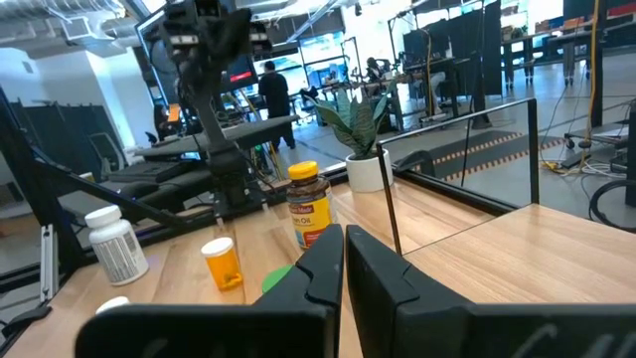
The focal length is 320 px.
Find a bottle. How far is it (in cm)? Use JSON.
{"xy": [113, 240], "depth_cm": 53.2}
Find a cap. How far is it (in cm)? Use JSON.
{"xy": [303, 170], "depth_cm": 48.5}
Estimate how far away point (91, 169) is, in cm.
349.0
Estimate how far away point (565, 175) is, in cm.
224.0
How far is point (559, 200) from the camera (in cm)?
196.1
